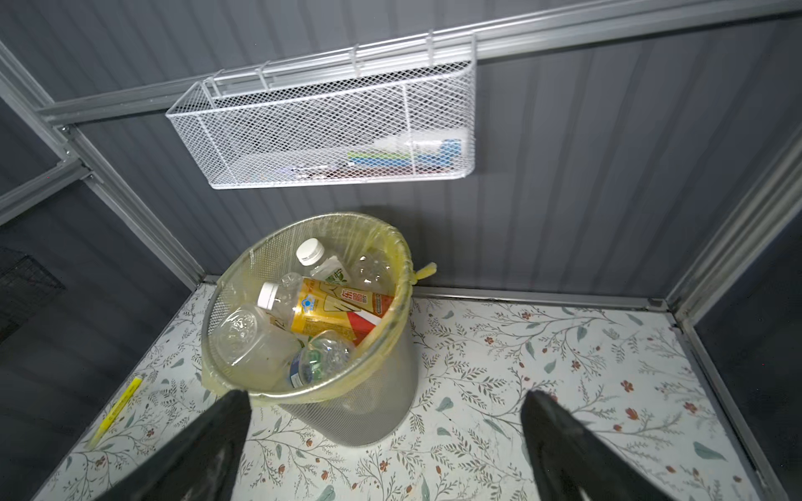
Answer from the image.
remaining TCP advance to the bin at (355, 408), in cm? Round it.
~17 cm

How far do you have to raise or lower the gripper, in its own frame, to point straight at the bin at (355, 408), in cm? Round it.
24 cm down

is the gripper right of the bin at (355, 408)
yep

